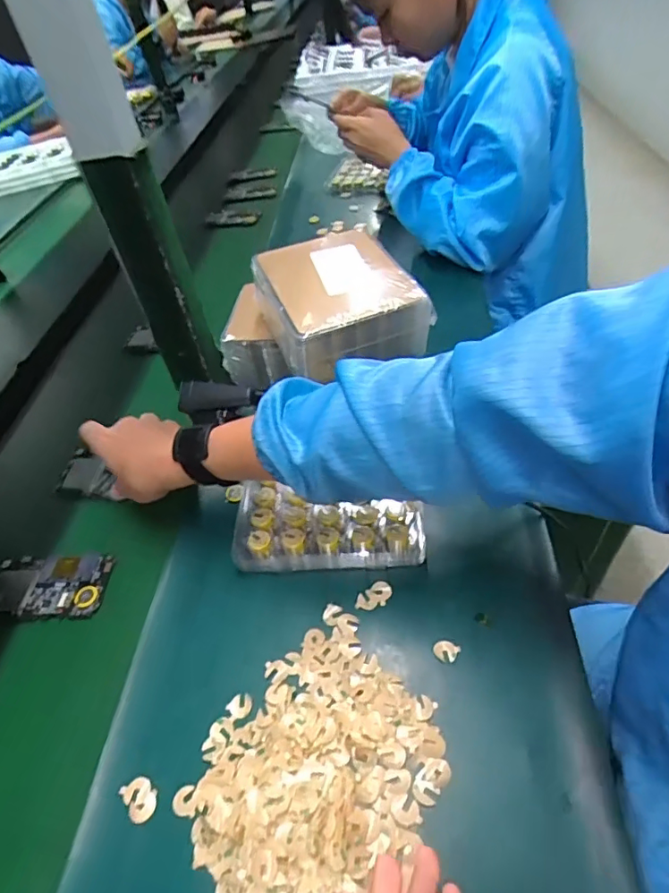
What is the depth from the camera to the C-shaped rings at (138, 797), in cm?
36.4
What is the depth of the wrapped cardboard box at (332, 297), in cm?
56.5
